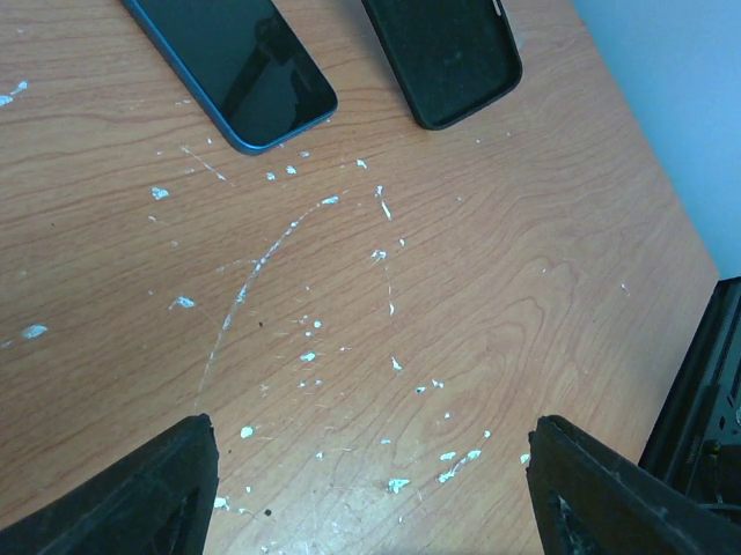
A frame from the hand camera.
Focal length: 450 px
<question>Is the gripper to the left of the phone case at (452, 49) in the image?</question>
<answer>yep</answer>
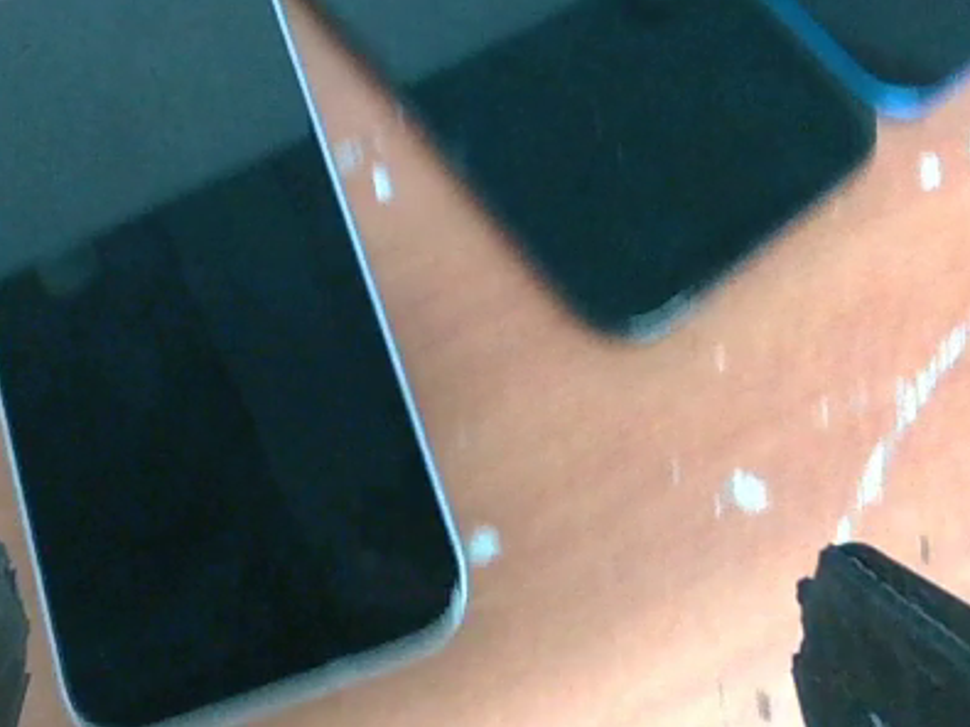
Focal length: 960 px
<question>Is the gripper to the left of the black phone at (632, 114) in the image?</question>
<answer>yep</answer>
